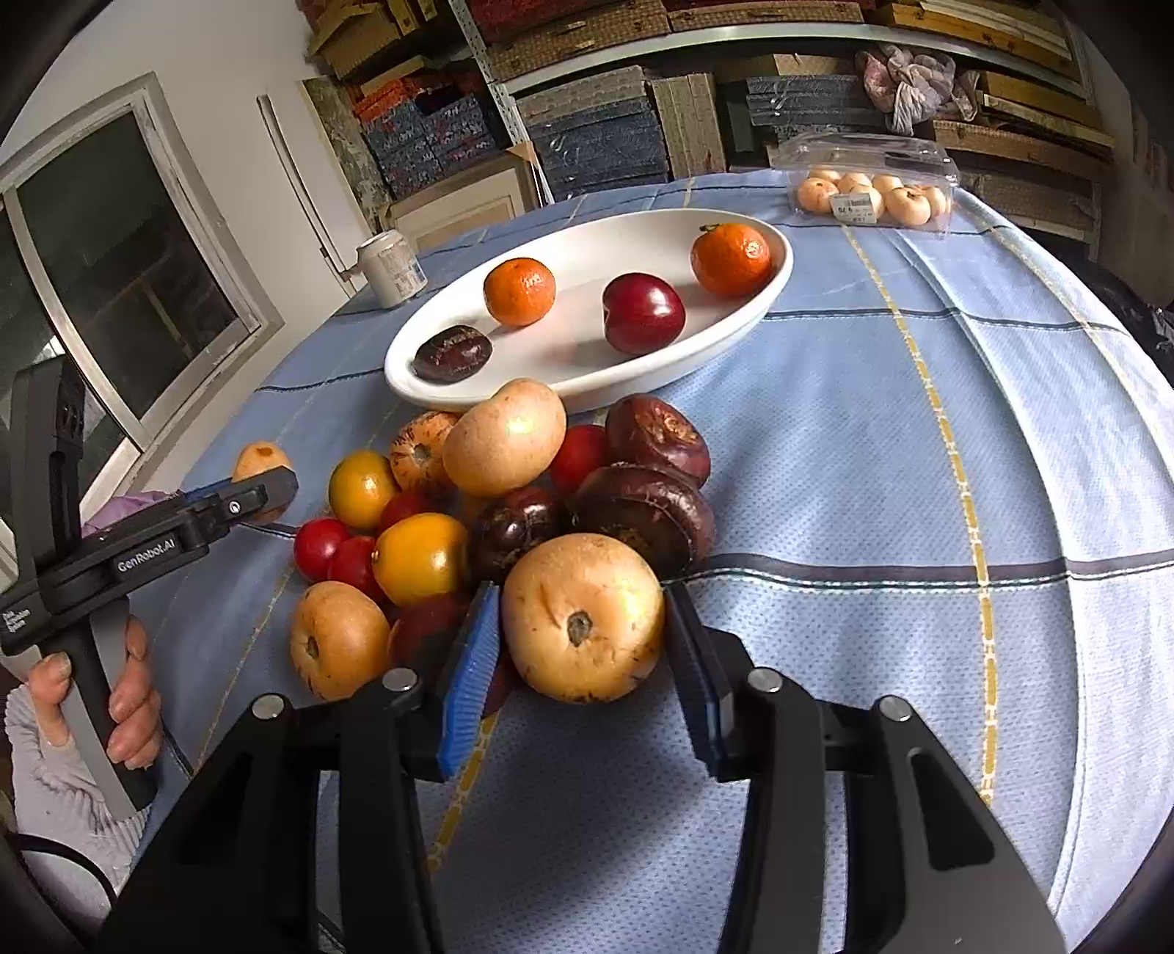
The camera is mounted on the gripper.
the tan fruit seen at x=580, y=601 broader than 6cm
No
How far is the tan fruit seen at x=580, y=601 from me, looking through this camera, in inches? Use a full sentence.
The tan fruit seen at x=580, y=601 sits 4.2in from the camera.
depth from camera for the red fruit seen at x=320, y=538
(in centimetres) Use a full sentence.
In this image, the depth of the red fruit seen at x=320, y=538 is roughly 18.1cm.
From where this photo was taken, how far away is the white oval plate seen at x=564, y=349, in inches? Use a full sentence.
Seen from the camera, the white oval plate seen at x=564, y=349 lies at a depth of 9.8in.
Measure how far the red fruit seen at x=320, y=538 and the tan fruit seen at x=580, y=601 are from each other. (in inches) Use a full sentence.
The distance from the red fruit seen at x=320, y=538 to the tan fruit seen at x=580, y=601 is 5.5in.
